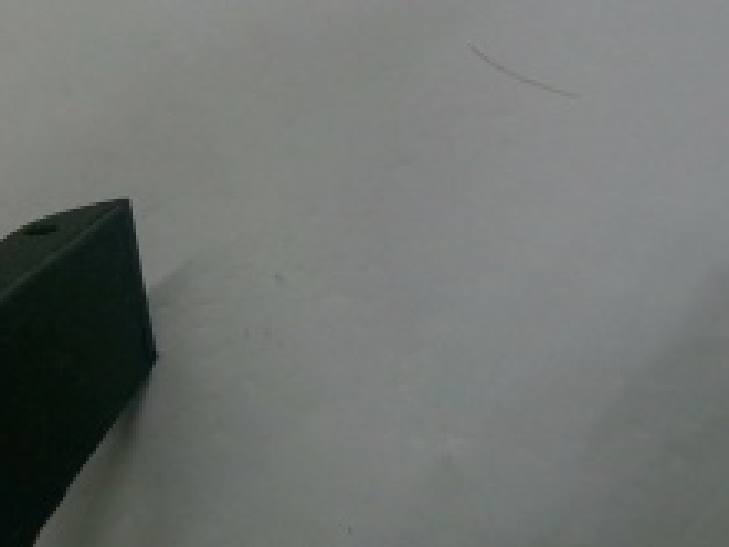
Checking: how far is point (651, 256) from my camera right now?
99 millimetres
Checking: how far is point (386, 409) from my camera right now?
94 millimetres
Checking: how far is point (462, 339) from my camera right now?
97 millimetres
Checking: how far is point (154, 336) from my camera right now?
101 millimetres
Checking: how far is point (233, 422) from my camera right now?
96 millimetres
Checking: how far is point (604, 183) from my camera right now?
104 millimetres
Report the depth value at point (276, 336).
99 millimetres
